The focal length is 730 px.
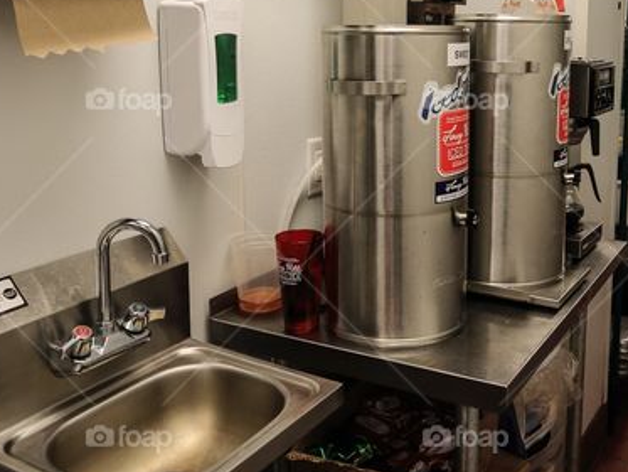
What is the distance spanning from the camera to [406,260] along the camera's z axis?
1423 mm

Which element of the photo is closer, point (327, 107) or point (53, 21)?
point (53, 21)

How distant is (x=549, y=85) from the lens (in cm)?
154

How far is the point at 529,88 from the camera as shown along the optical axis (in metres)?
1.53

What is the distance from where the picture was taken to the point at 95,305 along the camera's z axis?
1.36 m

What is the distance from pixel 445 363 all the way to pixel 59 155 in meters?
0.77

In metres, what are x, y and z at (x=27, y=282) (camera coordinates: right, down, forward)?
(-0.44, 0.06, 1.27)

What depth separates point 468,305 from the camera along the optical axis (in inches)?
65.8

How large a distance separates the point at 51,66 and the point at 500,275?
1022mm

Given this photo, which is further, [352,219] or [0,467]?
[352,219]

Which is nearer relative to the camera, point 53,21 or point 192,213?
point 53,21

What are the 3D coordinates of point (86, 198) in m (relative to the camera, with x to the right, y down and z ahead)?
(-0.38, -0.07, 1.35)

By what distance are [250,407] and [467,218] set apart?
55 centimetres

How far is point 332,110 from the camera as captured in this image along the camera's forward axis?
143 centimetres

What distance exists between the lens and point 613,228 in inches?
102

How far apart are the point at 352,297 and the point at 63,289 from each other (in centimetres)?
52

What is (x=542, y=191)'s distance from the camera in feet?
5.26

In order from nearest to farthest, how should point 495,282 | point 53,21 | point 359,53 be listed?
point 53,21, point 359,53, point 495,282

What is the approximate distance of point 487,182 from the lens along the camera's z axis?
1.62 meters

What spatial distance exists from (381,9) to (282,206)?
52cm

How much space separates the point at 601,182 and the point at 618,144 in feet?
0.93

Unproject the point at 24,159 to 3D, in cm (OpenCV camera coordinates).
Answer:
(-45, -13, 125)

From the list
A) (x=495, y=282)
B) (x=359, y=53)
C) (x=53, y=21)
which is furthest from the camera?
(x=495, y=282)
